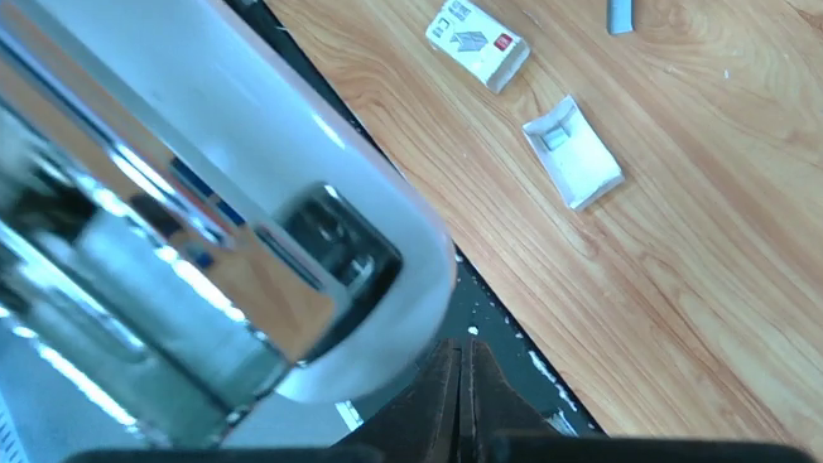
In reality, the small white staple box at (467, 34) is 29 mm wide.
